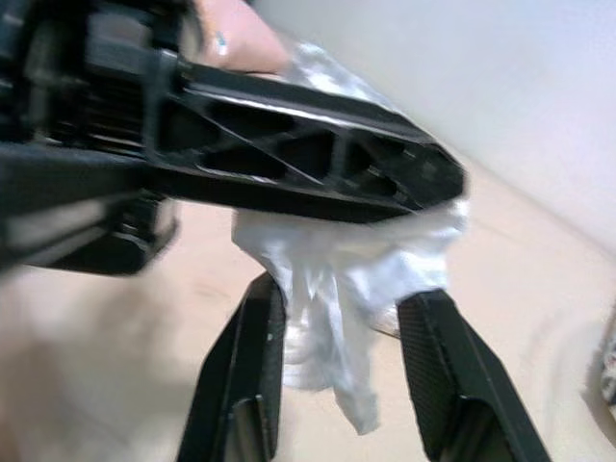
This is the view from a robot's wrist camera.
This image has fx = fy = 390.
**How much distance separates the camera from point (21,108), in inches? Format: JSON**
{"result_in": 3.2}

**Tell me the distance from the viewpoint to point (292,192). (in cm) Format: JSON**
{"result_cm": 8.2}

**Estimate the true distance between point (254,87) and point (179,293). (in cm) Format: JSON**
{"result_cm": 25.9}

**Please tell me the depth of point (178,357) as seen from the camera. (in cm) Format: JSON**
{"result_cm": 26.8}

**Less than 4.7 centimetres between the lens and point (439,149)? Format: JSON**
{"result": false}

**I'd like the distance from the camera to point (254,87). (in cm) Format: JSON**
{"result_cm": 8.3}

